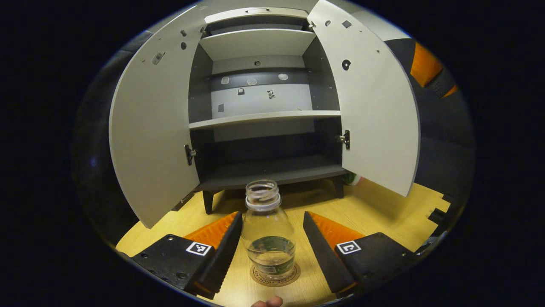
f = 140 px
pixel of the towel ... not in frame
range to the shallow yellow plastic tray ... shallow yellow plastic tray not visible
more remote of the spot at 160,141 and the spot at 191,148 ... the spot at 191,148
